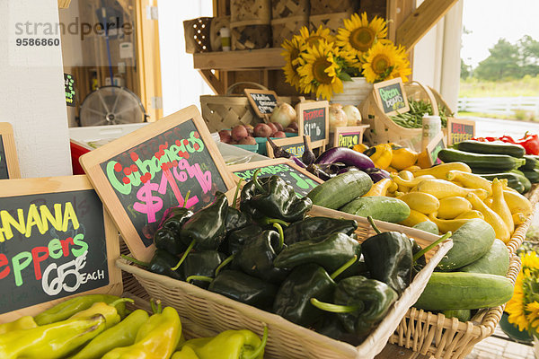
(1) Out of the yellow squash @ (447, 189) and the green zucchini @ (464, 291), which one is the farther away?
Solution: the yellow squash
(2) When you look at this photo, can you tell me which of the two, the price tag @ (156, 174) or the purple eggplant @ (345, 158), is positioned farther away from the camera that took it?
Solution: the purple eggplant
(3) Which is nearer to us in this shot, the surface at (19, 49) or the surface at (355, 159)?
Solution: the surface at (19, 49)
